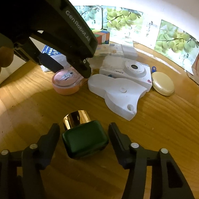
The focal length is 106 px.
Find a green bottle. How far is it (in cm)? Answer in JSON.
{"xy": [85, 141], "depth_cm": 8.2}
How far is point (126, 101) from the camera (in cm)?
12.5
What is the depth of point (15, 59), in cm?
18.9
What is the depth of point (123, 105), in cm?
12.2
